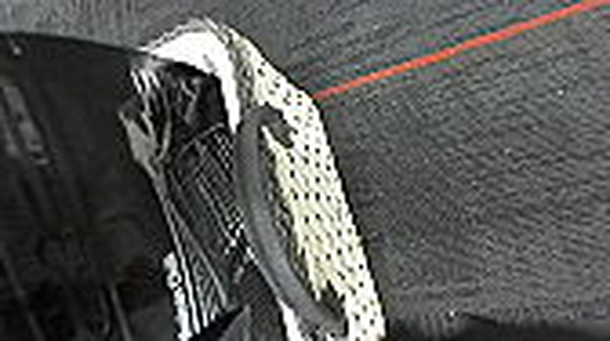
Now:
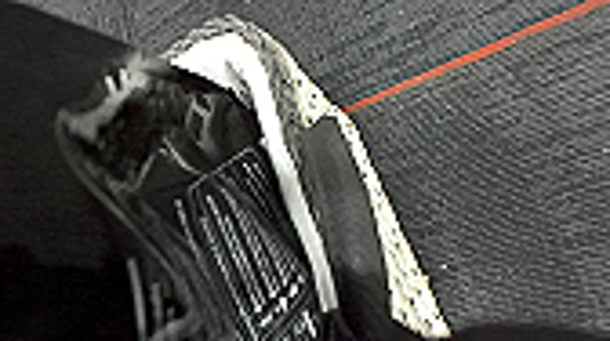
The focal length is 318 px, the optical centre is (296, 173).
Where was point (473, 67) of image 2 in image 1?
[419, 70]
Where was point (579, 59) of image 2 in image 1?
[500, 74]
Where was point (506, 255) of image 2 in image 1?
[421, 228]
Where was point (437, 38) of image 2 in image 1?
[395, 41]
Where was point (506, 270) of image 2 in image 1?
[419, 239]
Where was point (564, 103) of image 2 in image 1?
[484, 109]
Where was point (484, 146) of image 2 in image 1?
[418, 139]
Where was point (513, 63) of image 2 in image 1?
[451, 71]
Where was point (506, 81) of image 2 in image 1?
[443, 86]
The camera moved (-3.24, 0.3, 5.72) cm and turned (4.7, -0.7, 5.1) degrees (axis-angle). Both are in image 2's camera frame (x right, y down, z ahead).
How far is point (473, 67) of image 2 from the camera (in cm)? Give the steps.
Same point in image 1: (419, 70)
Lens distortion: small
With the camera's turn undone = (419, 70) rotated by (-4.7, 0.7, -5.1) degrees = (412, 87)
Shift in x = 412 − 473 = -61 px
Pixels from centre = 412 − 296 = 116 px
Depth = (focal length × move right − pixels from centre × move ahead) / shift = (318 × (-3.24) − 116 × 5.72) / (-61) = (-1030.32 − 663.52) / (-61) = -1693.84 / (-61) = 27.8 cm
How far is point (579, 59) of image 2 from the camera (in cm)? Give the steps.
Same point in image 1: (500, 74)
Lens distortion: small
With the camera's turn undone = (500, 74) rotated by (-4.7, 0.7, -5.1) degrees = (492, 84)
Shift in x = 492 − 579 = -87 px
Pixels from centre = 492 − 296 = 196 px
Depth = (focal length × move right − pixels from centre × move ahead) / shift = (318 × (-3.24) − 196 × 5.72) / (-87) = (-1030.32 − 1121.12) / (-87) = -2151.44 / (-87) = 24.7 cm
